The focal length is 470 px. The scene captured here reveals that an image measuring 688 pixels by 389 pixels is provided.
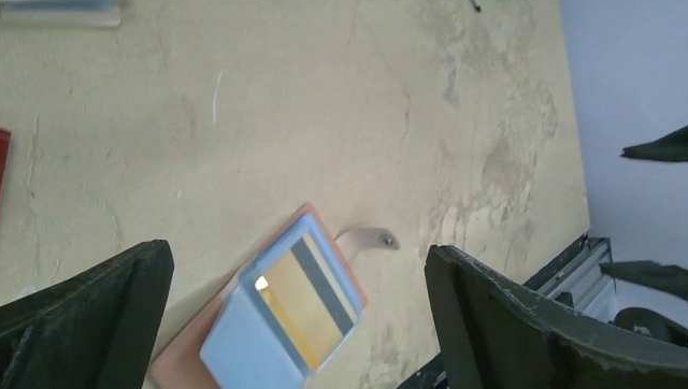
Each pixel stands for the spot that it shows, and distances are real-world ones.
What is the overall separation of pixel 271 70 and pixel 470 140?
273mm

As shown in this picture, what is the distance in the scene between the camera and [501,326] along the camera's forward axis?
9.2 cm

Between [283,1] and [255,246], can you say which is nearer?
[255,246]

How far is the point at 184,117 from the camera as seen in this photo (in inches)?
11.17

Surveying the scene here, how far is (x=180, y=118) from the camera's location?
0.28m

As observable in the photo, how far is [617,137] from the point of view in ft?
2.49

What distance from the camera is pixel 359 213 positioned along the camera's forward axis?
39.4 centimetres

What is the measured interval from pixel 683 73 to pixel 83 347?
82.7 centimetres

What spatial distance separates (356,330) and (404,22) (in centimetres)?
28.8

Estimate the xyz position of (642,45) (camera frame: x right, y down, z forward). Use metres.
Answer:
(0.448, -0.224, 0.706)

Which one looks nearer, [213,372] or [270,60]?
[213,372]

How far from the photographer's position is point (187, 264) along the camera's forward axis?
0.931 feet

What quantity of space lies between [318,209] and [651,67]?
0.62 m

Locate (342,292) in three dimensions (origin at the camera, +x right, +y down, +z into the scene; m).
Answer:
(-0.002, 0.073, 0.352)

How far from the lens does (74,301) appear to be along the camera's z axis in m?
0.09

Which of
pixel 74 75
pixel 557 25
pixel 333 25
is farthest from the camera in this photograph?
pixel 557 25

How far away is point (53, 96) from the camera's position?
23.2cm

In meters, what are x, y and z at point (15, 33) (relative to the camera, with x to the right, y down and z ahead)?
(-0.166, -0.081, 0.220)

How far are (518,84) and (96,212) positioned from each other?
537 mm

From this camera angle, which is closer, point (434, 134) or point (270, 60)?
point (270, 60)

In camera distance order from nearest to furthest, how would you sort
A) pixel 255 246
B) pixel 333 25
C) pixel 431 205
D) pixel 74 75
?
pixel 74 75 < pixel 255 246 < pixel 333 25 < pixel 431 205

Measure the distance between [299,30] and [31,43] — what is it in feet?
0.61

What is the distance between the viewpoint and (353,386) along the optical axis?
38.3 centimetres
